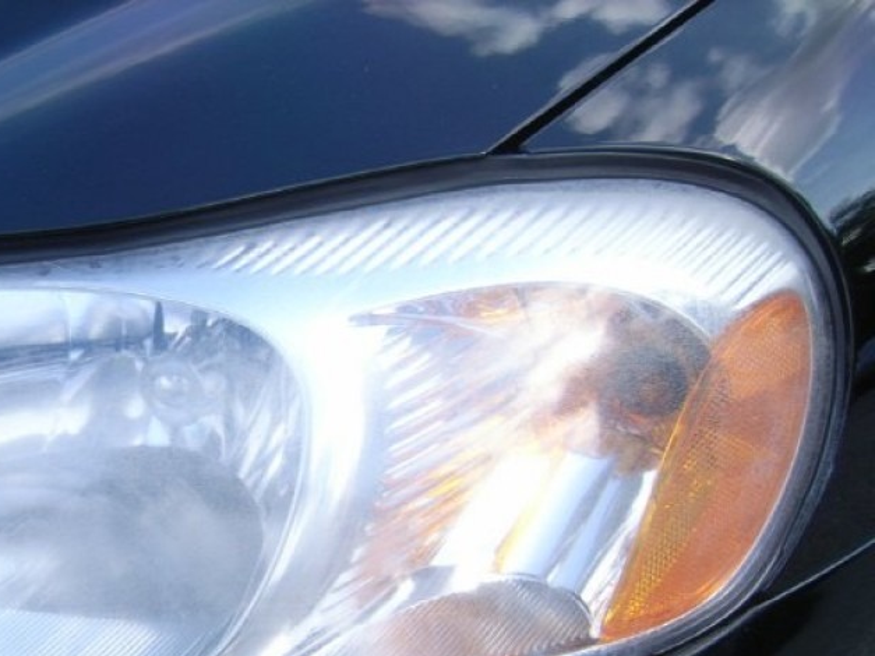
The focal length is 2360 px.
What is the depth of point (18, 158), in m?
0.824
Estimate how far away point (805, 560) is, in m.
0.889
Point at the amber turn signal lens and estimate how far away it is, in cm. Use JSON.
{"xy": [719, 469], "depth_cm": 85.1}
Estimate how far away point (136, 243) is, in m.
0.819
